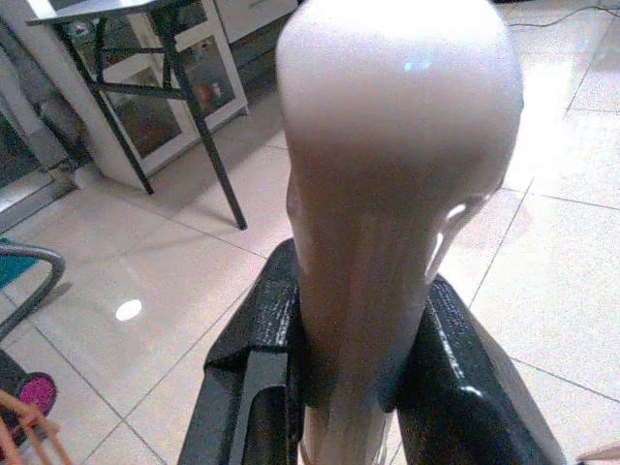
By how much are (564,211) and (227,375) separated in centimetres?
111.9

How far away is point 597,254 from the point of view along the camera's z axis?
0.872 m

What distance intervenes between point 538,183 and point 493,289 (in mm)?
398

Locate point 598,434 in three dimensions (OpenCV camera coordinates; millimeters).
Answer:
(455, 323, 638)

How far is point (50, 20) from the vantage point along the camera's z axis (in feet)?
3.367

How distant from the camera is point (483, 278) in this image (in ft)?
2.910

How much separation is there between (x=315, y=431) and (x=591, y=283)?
0.947m

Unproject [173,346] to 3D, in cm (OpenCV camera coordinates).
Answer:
(-33.3, 26.8, 93.9)

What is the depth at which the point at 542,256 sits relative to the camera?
898mm

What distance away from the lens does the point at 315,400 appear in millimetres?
70

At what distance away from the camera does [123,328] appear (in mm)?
1015

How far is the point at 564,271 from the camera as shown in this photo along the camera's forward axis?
857 mm

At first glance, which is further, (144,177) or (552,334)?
(144,177)

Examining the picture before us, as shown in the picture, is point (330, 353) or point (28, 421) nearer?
point (330, 353)

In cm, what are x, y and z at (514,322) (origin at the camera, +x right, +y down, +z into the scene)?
(40.4, 17.9, 80.0)

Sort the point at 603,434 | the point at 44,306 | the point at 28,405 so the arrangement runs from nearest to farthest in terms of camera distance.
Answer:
1. the point at 603,434
2. the point at 28,405
3. the point at 44,306

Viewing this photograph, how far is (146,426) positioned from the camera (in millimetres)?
813

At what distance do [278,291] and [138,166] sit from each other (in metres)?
1.536

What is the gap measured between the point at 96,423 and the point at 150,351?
178mm

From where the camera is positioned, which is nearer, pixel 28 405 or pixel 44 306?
pixel 28 405

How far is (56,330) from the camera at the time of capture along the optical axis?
1071 mm

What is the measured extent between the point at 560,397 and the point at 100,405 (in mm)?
921

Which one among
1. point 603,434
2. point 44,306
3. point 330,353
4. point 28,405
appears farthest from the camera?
point 44,306
